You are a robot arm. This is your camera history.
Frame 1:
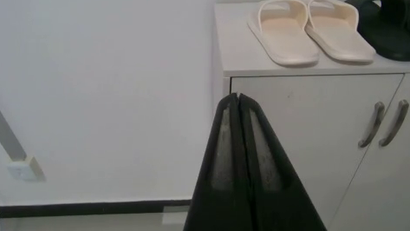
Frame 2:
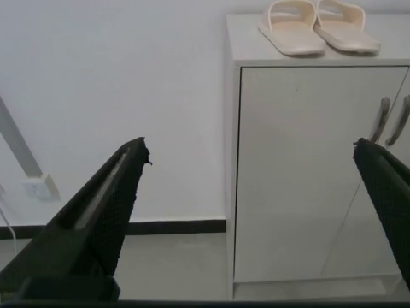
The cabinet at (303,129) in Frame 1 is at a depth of 385 mm.
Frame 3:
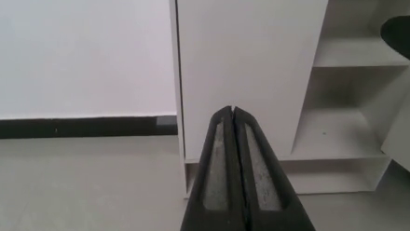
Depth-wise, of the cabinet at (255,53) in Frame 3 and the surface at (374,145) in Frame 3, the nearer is the cabinet at (255,53) in Frame 3.
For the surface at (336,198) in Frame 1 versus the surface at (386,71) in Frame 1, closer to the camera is the surface at (386,71) in Frame 1.
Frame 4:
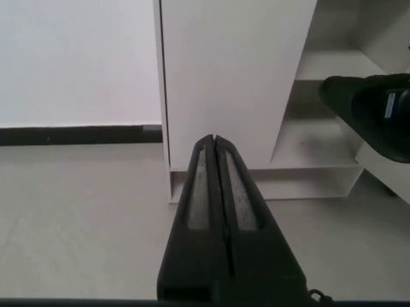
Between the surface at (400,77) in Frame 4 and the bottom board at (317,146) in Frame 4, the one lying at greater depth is the bottom board at (317,146) in Frame 4.
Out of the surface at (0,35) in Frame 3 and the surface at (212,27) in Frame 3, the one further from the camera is the surface at (0,35) in Frame 3.
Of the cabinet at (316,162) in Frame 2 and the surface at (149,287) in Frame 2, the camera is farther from the surface at (149,287) in Frame 2.
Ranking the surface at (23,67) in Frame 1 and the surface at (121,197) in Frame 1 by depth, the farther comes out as the surface at (121,197) in Frame 1.
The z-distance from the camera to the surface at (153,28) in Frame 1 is 549 mm.
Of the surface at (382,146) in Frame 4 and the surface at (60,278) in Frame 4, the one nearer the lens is the surface at (382,146) in Frame 4.
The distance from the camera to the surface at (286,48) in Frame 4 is 431 mm.
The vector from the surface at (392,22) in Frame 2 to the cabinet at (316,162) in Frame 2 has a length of 304 mm.
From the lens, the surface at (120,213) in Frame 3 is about 649 mm away.
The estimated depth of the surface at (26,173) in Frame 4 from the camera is 701 mm.
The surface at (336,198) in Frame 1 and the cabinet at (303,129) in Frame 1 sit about 206 mm from each other.
